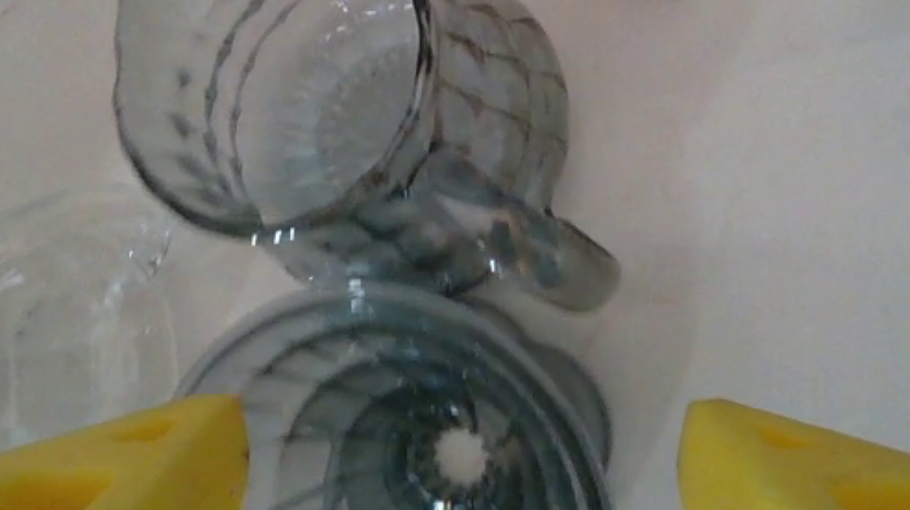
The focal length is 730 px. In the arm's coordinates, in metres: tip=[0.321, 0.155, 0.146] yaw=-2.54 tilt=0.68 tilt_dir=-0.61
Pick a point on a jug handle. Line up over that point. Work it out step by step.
Jug handle: at (537, 250)
Spot straight below the gripper: (540, 381)
Gap right in the image: about 0.000 m
Gap up in the image: about 0.027 m
Image right, in the arm's axes = (cos(yaw), sin(yaw)) = (cos(-2.54), sin(-2.54)) = (-0.824, -0.566)
Image up, in the arm's axes = (-sin(yaw), cos(yaw)) = (0.566, -0.824)
Move = gap right * image right + gap up * image up = 0.000 * (-0.824, -0.566) + 0.027 * (0.566, -0.824) = (0.015, -0.022) m
New position = tip + move = (0.321, 0.155) + (0.015, -0.022) = (0.336, 0.133) m
Distance to move = sqrt(0.015^2 + (-0.022)^2) = 0.027 m
Lined up before the move (within 0.02 m)? 0.027 >= 0.02, so no
